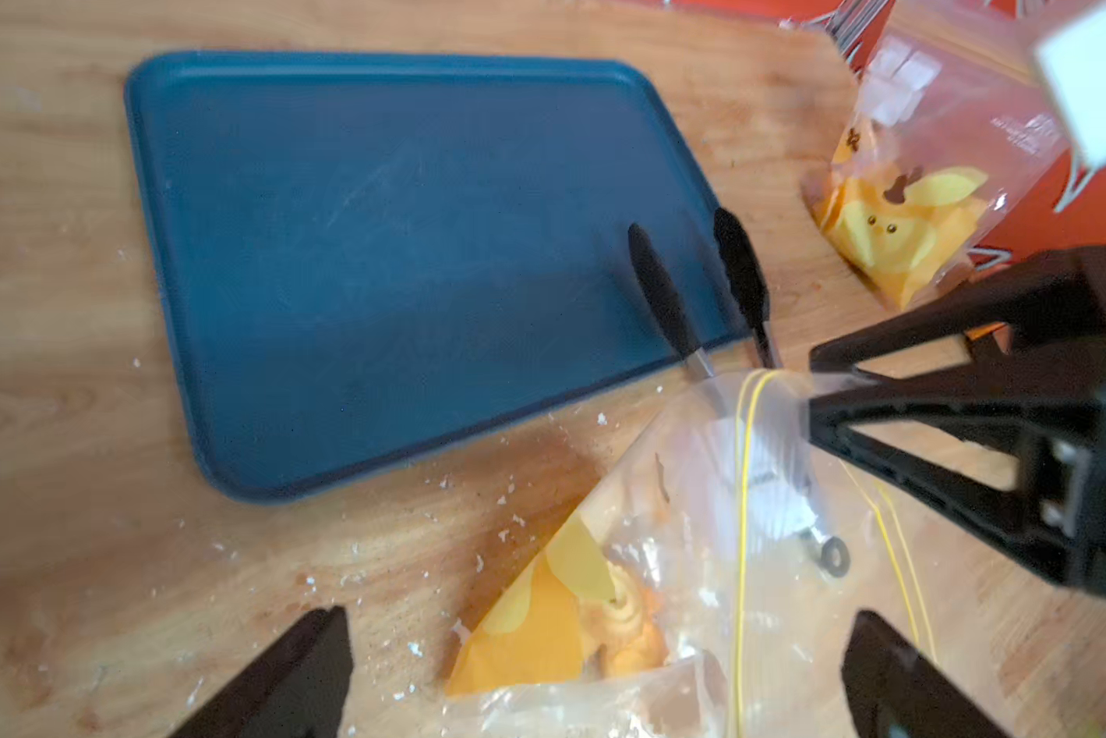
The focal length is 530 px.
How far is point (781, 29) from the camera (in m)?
0.657
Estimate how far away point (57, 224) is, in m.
0.262
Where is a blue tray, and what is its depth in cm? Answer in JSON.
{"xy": [390, 210], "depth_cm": 33.3}
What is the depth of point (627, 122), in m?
0.462
